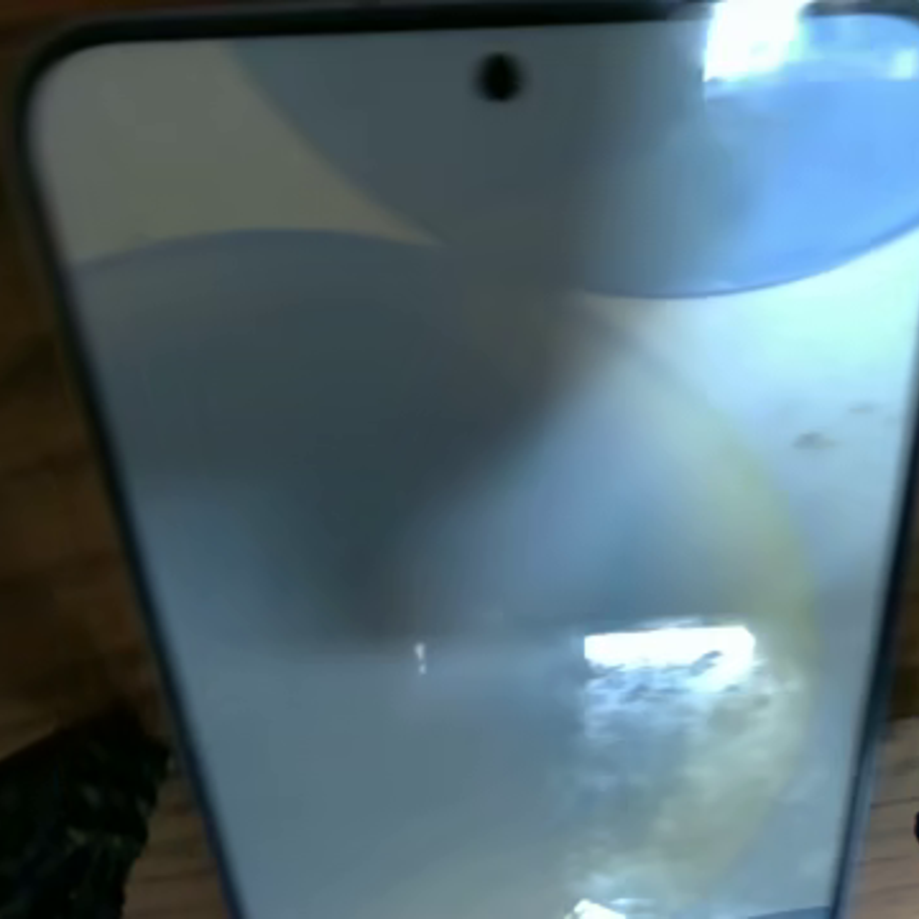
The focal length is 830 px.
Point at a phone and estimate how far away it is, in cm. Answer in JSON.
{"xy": [501, 259], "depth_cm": 7.1}
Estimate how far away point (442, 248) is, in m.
0.071
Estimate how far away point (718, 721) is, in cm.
9.4
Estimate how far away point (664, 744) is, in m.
0.094
